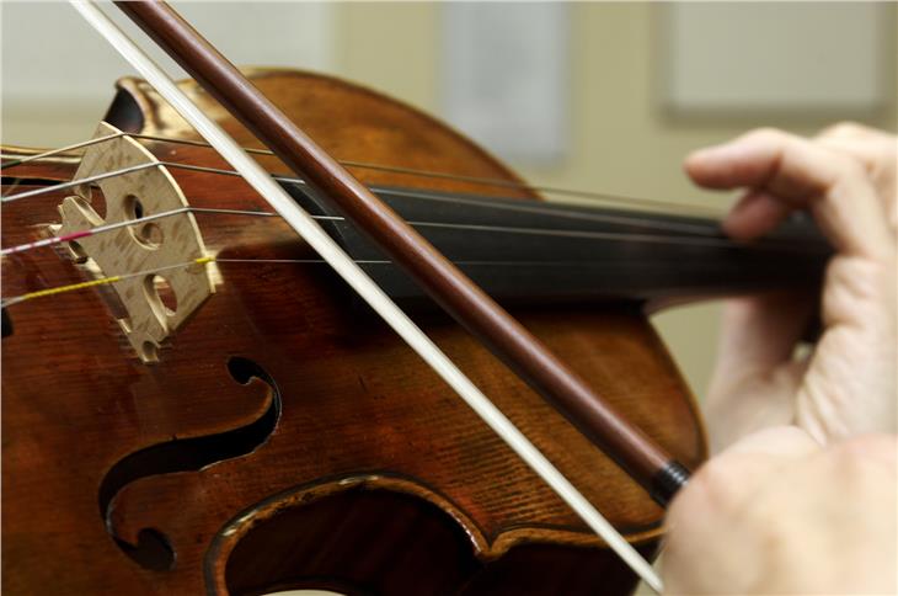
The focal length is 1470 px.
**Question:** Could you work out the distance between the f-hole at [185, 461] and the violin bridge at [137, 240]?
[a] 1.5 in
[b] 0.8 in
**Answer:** [a]

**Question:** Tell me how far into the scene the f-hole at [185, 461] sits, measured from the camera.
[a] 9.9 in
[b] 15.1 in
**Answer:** [a]

